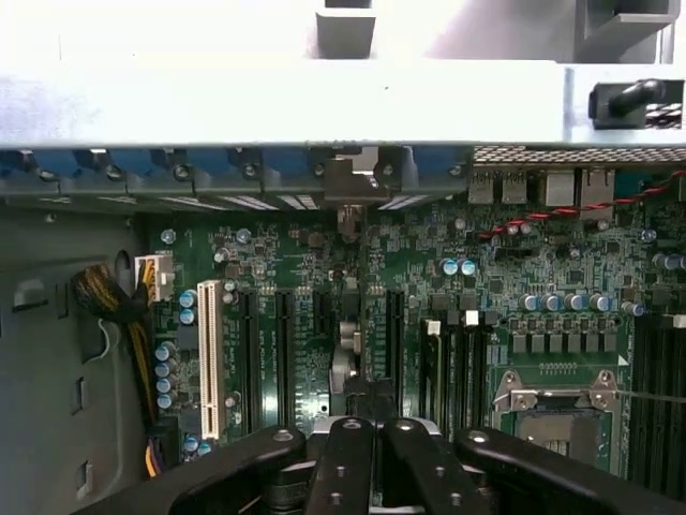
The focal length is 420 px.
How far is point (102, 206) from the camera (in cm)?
16.6
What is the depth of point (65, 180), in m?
0.125
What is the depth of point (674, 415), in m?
0.244
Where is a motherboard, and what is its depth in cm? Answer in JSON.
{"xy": [504, 329], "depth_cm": 24.0}
